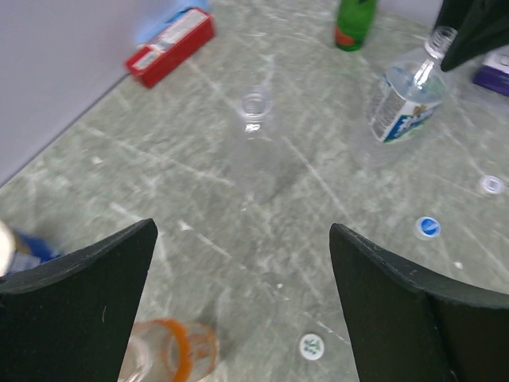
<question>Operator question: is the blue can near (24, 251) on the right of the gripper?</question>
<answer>no</answer>
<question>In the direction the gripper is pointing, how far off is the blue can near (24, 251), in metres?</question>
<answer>0.096 metres</answer>
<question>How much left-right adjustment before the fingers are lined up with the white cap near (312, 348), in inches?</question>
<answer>right: 3.0 inches</answer>
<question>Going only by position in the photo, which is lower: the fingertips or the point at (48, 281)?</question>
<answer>the point at (48, 281)</answer>
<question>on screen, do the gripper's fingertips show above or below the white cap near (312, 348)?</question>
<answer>above</answer>
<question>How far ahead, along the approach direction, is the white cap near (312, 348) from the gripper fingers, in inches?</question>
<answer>0.5 inches</answer>
